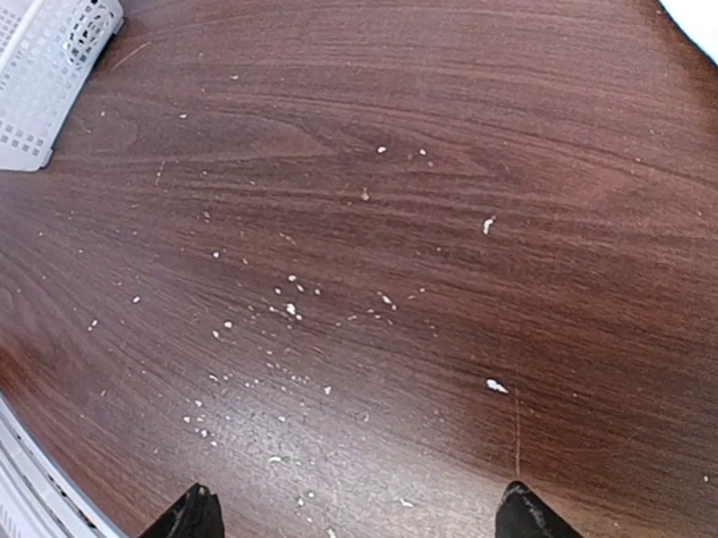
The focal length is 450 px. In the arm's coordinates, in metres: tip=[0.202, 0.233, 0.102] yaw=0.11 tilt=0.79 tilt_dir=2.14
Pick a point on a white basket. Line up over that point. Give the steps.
White basket: at (39, 38)
Spot straight below the gripper: (448, 456)
Error right in the picture ~ -0.295 m
Error up in the picture ~ 0.308 m
Picture right, in the arm's axes = (cos(yaw), sin(yaw)) = (cos(0.11), sin(0.11)) = (0.994, 0.110)
Picture up, in the arm's axes = (-sin(yaw), cos(yaw)) = (-0.110, 0.994)
Move = error right * picture right + error up * picture up = -0.295 * (0.994, 0.110) + 0.308 * (-0.110, 0.994) = (-0.327, 0.274) m
Goal = tip + move = (0.202, 0.233) + (-0.327, 0.274) = (-0.125, 0.507) m
Distance to move = sqrt((-0.327)**2 + 0.274**2) = 0.427 m
Lined up before the move (within 0.02 m)? 0.427 >= 0.02, so no
